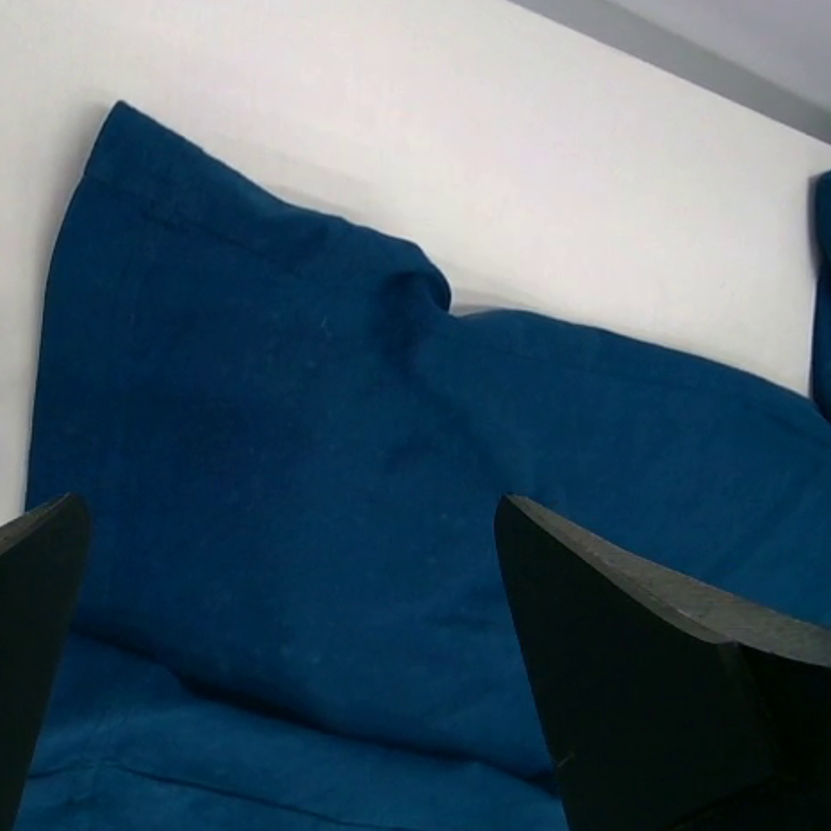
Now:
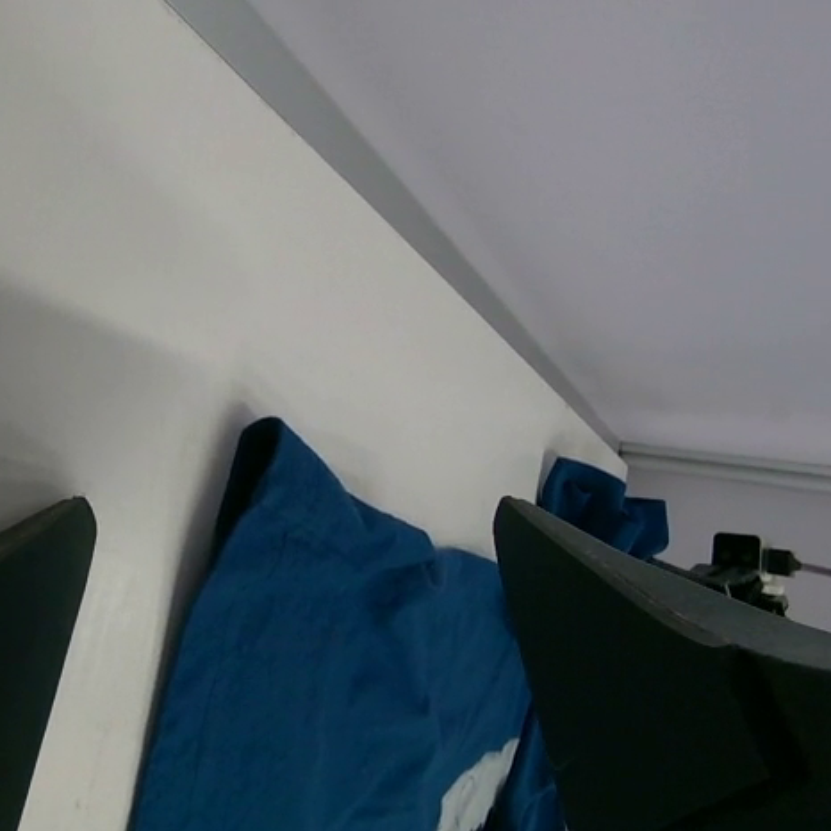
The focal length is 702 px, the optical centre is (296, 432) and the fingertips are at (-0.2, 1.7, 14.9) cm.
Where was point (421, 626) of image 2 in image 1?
[476, 380]
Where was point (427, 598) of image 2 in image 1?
[448, 331]
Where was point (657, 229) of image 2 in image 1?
out of view
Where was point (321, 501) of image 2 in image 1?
[178, 175]
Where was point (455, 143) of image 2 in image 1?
out of view
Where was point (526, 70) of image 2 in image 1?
out of view
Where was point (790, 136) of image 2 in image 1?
out of view
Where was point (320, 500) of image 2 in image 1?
[175, 173]
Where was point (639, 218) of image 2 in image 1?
out of view
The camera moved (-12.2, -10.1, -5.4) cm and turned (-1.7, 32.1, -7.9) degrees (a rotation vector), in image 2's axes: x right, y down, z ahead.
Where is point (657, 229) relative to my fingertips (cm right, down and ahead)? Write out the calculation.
In image 1: out of view, so can't triangulate
Depth ~ 29.9 cm
Right of the camera = (x - centre x) * depth / focal length = (657 - 296) * 29.9 / 702 = 15.4 cm
Down from the camera = (y - centre y) * depth / focal length = (229 - 432) * 29.9 / 702 = -8.6 cm
Offset = (right, down, depth) - fingertips = (15.4, -8.6, 29.9) - (-0.2, 1.7, 14.9) = (15.6, -10.3, 15.0) cm
Between the fingers? no
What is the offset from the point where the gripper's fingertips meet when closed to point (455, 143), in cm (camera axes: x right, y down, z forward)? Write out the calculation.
In image 1: out of view, so can't triangulate
Depth ~ 25.9 cm
Right of the camera = (x - centre x) * depth / focal length = (455 - 296) * 25.9 / 702 = 5.9 cm
Down from the camera = (y - centre y) * depth / focal length = (143 - 432) * 25.9 / 702 = -10.7 cm
Offset = (right, down, depth) - fingertips = (5.9, -10.7, 25.9) - (-0.2, 1.7, 14.9) = (6.1, -12.4, 11.0) cm
Between the fingers? no
